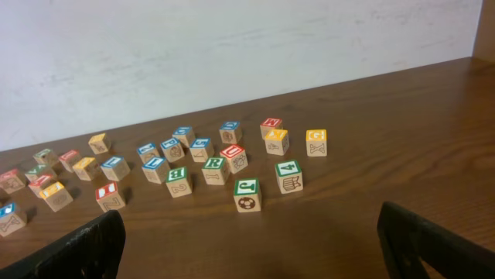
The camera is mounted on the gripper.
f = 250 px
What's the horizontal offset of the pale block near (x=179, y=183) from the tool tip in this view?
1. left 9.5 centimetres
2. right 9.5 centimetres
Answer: 1. left 9.5 centimetres
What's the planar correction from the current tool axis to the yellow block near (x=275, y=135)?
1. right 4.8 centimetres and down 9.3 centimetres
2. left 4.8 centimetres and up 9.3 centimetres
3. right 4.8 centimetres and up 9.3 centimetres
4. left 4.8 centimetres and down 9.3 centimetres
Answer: 1. right 4.8 centimetres and down 9.3 centimetres
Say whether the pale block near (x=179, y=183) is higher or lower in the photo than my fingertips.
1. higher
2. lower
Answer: 1. higher
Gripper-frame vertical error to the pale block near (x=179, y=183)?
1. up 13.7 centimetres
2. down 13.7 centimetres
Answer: 2. down 13.7 centimetres
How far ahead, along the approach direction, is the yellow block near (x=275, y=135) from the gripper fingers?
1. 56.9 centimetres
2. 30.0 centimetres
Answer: 2. 30.0 centimetres
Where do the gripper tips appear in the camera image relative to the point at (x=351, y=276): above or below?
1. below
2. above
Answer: 2. above
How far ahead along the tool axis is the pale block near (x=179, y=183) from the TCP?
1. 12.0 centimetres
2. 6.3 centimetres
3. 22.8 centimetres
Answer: 3. 22.8 centimetres
